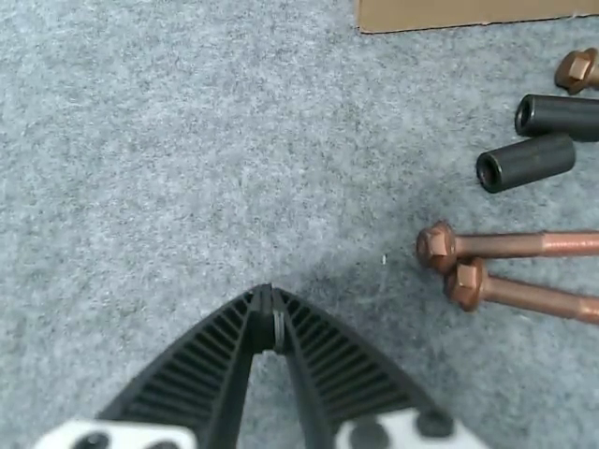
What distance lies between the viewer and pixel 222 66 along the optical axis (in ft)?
0.719

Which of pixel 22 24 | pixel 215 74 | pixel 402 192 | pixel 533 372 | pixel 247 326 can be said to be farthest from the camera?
pixel 22 24

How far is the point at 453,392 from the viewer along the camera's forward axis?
0.152 m

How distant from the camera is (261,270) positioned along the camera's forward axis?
0.173m

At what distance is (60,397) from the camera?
15.6 cm

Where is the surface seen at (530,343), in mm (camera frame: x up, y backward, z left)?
(-44, -158, -86)

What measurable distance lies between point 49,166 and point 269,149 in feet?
0.336

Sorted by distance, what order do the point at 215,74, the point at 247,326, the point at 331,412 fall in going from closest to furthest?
the point at 331,412
the point at 247,326
the point at 215,74

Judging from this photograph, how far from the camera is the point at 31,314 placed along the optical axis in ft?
0.557

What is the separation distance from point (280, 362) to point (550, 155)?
136 mm

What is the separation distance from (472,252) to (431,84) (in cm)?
9.3

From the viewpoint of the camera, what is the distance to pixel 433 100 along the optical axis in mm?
205

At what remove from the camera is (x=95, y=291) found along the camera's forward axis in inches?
6.79

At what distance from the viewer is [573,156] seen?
6.83 inches

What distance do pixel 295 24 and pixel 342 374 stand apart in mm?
198

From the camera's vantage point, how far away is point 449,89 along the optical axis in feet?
0.680

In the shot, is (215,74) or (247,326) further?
(215,74)

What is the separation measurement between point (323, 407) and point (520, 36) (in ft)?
0.727

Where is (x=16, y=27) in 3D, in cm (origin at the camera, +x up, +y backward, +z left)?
(11.2, -23.7, 15.9)

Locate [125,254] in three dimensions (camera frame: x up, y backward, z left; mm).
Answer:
(-13, -178, 73)

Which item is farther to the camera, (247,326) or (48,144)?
(48,144)

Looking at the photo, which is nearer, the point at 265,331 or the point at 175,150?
the point at 265,331

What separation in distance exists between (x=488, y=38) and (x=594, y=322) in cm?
14.8
